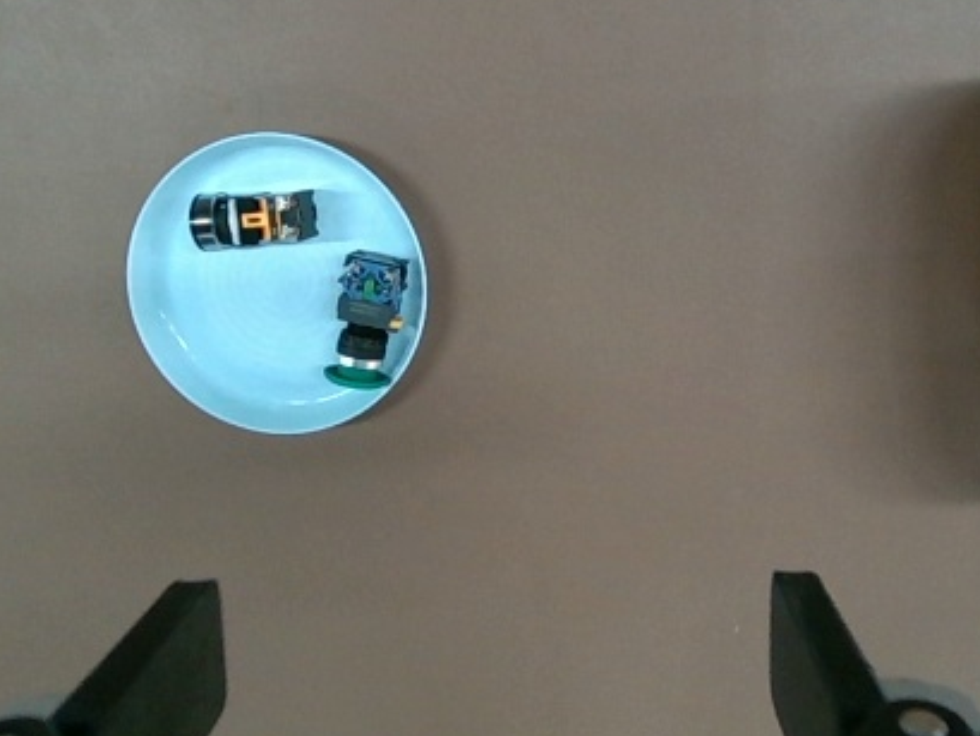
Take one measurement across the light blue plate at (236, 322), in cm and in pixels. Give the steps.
Physical size ≈ 18.4 cm
Edge pixels: (276, 135), (276, 432)
Apparent size = 432 − 135 = 297 px
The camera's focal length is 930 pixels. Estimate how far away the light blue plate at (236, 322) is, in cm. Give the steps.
Depth = focal length × physical size / apparent size = 930 × 18.4 / 297 = 57.6 cm
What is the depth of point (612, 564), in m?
0.591
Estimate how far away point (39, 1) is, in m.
0.562
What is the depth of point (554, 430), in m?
0.580
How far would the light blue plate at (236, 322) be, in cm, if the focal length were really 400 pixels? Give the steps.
Depth = focal length × physical size / apparent size = 400 × 18.4 / 297 = 24.8 cm
